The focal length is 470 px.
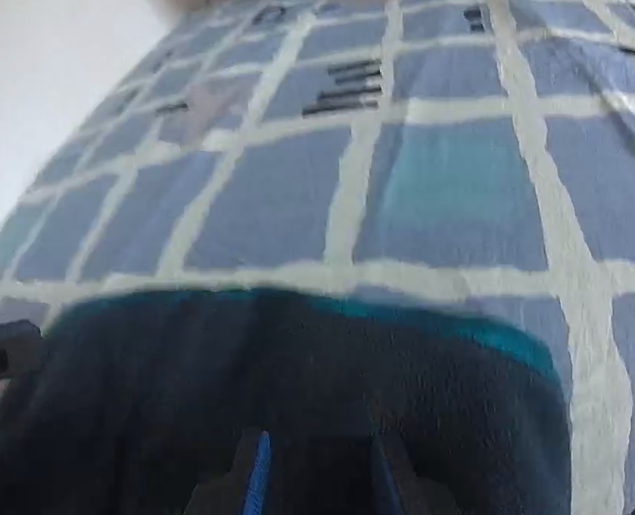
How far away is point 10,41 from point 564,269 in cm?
90.0

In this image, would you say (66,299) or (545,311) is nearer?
(545,311)

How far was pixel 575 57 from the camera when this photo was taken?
0.400 meters

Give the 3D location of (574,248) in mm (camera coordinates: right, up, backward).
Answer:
(160, 10, -261)

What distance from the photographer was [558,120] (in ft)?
1.123

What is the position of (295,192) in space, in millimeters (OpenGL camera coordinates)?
(-18, 54, -386)

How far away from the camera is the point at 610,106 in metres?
0.335

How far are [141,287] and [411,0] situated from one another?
57.1cm

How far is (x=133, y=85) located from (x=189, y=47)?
0.133 meters

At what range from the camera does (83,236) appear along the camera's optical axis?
0.473 m

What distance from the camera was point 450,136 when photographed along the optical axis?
0.369 meters

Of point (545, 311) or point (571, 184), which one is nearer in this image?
point (545, 311)

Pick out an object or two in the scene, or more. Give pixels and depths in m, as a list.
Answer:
- bed (458, 188): 0.326 m

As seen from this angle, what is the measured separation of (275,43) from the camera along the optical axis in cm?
65.0

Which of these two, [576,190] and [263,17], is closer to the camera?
[576,190]

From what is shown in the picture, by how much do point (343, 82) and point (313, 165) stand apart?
14.8cm

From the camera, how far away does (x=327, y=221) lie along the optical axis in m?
0.348

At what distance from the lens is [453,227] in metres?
0.304
